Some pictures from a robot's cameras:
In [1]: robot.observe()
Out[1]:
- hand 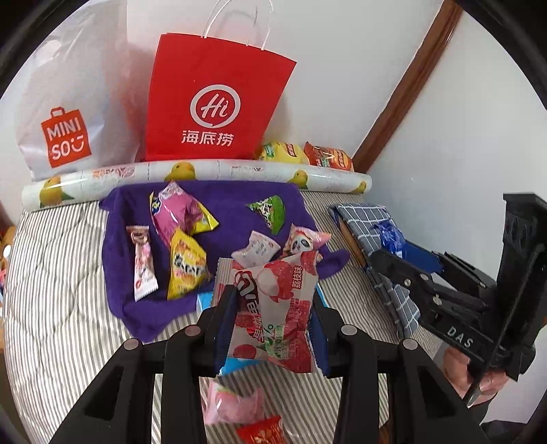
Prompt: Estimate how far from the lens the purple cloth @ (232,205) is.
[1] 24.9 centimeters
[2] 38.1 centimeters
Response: 2

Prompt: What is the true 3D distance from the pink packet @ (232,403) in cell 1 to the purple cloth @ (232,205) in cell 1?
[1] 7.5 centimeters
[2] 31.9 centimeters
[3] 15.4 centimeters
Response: 2

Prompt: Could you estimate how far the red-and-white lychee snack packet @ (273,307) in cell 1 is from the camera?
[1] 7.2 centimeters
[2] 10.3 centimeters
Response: 2

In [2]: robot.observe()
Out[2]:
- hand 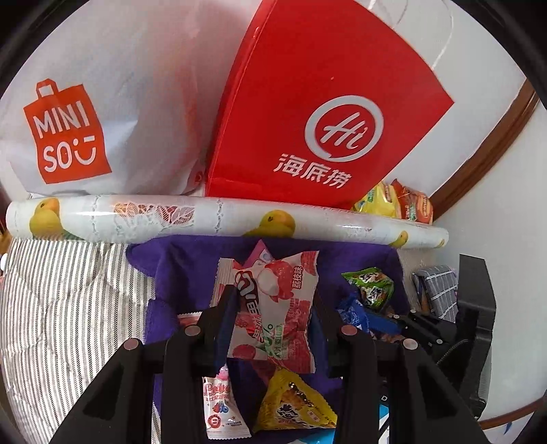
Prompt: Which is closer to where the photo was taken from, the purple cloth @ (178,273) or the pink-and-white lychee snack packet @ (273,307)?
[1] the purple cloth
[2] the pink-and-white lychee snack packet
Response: 2

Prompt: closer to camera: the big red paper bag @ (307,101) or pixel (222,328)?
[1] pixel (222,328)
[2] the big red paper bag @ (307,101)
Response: 1

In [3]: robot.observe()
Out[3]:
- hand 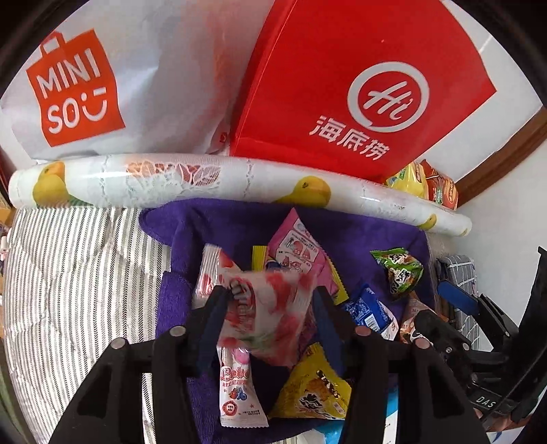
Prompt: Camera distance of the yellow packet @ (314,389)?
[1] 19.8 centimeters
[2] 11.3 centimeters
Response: 2

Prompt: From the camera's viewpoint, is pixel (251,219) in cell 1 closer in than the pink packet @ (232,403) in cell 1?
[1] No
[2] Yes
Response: 1

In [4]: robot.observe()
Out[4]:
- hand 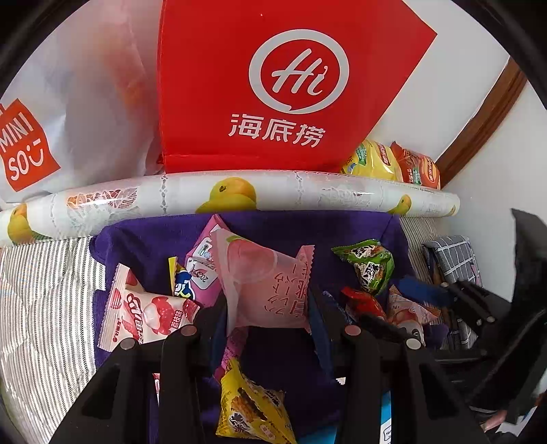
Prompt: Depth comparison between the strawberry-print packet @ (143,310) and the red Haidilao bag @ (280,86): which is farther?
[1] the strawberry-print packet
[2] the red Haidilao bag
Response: 2

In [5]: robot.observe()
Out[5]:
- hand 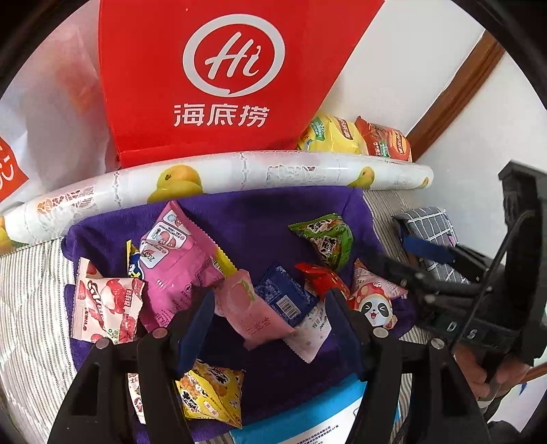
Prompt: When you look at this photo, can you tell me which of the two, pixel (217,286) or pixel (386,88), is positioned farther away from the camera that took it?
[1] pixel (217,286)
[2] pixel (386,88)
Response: 2

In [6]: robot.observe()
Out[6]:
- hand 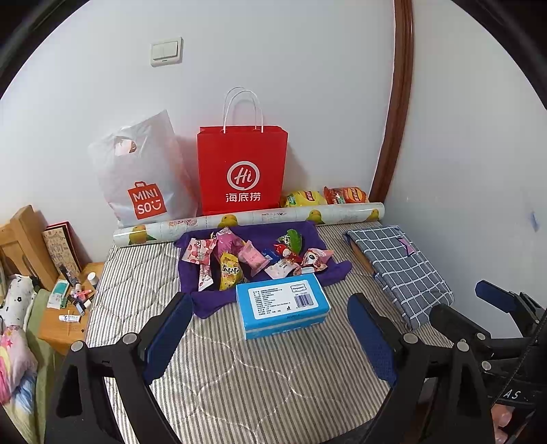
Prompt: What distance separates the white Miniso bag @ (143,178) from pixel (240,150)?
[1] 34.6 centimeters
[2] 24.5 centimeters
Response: 2

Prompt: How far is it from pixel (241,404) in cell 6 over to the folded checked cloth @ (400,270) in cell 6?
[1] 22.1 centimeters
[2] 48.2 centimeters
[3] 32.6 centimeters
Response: 2

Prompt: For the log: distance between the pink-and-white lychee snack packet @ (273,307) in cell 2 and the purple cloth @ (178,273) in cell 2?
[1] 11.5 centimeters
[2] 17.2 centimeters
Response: 1

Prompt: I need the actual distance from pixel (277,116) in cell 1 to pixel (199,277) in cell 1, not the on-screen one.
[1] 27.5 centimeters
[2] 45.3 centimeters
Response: 2

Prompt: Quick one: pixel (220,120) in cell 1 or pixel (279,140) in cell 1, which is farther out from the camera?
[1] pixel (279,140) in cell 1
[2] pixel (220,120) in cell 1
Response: 1

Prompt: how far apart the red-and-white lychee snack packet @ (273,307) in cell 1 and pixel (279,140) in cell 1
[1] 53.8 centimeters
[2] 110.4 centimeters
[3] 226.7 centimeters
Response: 1

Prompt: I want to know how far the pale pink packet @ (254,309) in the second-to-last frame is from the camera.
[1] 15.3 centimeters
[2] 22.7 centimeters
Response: 1

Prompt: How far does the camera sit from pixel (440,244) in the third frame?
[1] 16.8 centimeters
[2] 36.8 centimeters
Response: 2

